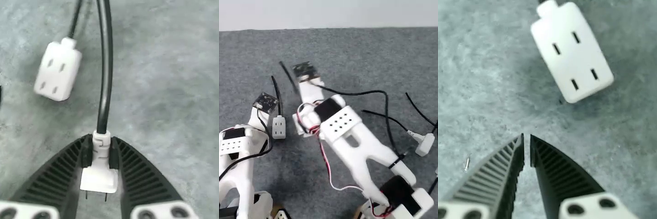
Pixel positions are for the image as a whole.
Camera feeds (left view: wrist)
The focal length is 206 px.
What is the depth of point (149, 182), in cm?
9.2
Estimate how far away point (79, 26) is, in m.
0.207
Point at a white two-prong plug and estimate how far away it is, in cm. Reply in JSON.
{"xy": [99, 171], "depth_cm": 12.8}
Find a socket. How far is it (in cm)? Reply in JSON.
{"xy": [58, 72], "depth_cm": 19.1}
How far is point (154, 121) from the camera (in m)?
0.206
